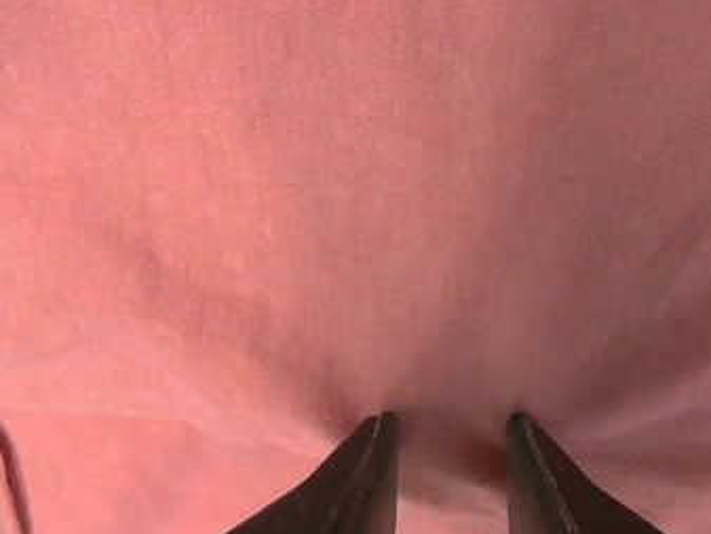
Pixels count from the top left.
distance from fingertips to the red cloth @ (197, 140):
6.5 cm.
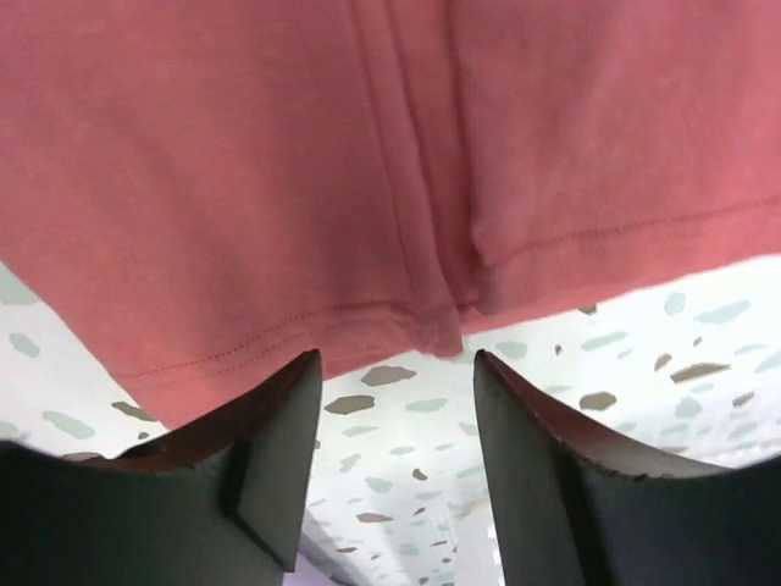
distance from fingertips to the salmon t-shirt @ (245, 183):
6.7 cm.
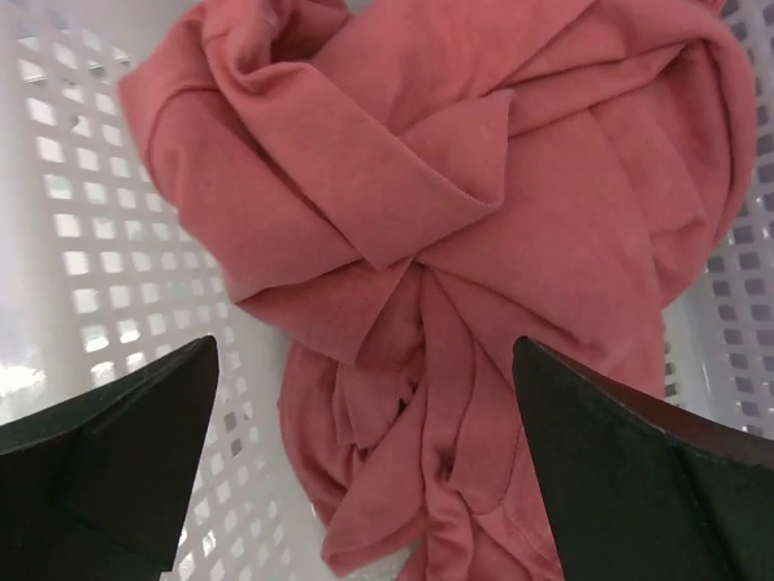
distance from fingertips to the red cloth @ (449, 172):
6.3 cm.
